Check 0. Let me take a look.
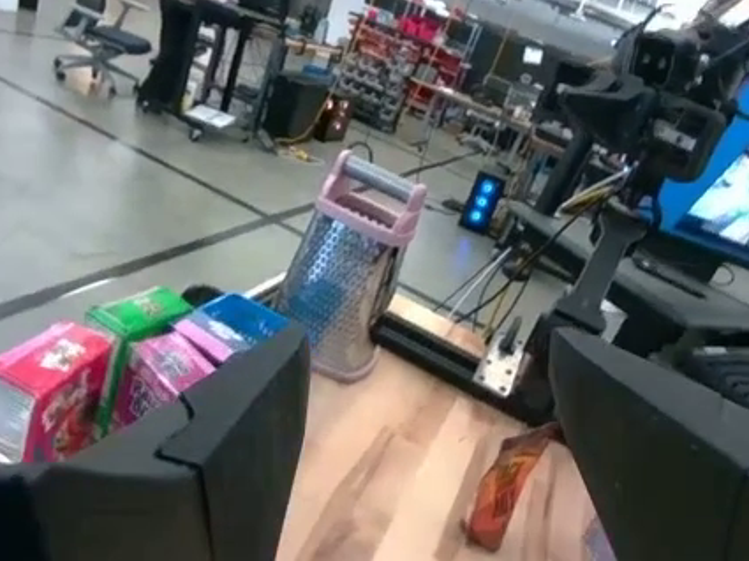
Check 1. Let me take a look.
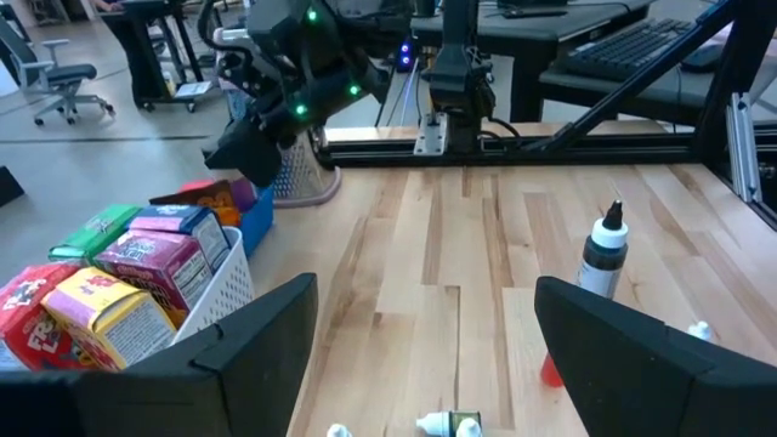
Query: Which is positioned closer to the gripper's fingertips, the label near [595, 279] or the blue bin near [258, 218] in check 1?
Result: label
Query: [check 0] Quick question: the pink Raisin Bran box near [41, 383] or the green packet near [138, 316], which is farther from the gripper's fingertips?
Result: green packet
